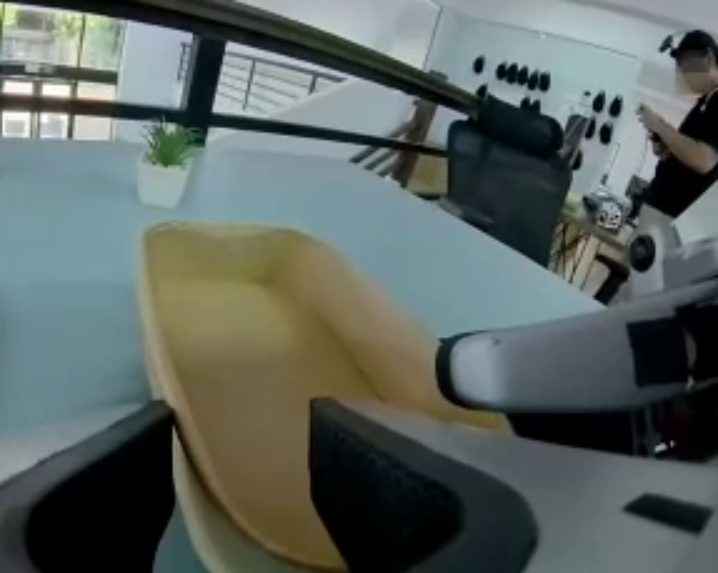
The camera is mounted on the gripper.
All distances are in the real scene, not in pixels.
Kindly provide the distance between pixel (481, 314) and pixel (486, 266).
~15.8 centimetres
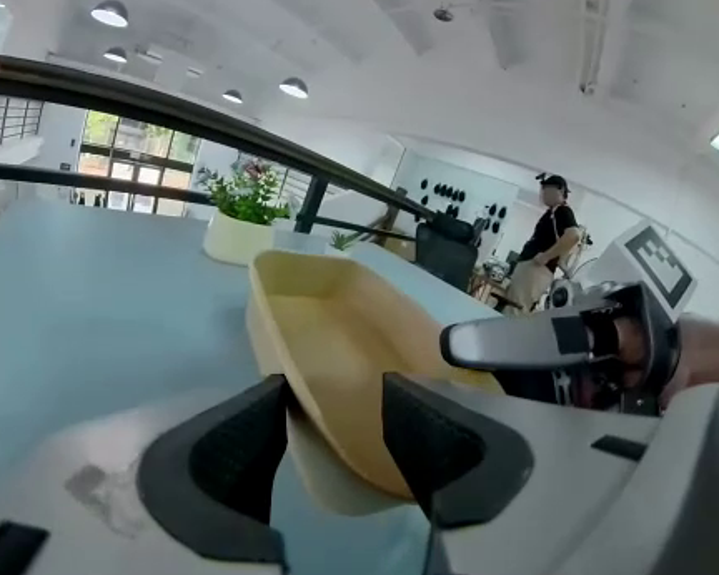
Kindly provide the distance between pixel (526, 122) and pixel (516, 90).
~51.6 centimetres
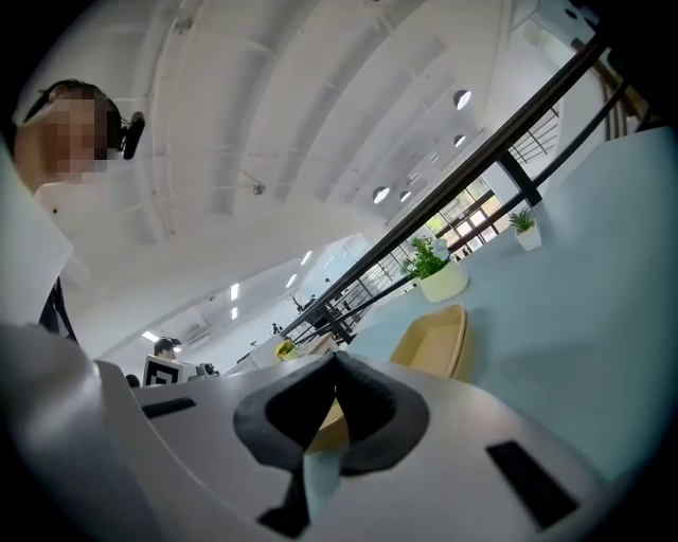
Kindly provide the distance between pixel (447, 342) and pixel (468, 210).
~688.8 centimetres
